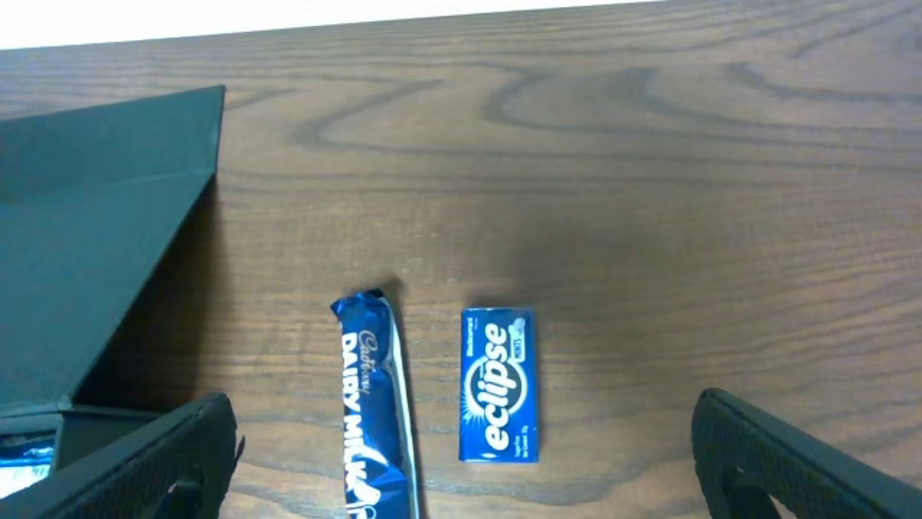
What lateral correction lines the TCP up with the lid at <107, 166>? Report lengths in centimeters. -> From here, 25.7 centimeters left.
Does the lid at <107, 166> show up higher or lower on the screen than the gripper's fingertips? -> The lid at <107, 166> is higher in the image.
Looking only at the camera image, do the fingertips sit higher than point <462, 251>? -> No.
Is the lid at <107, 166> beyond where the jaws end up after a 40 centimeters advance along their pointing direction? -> No
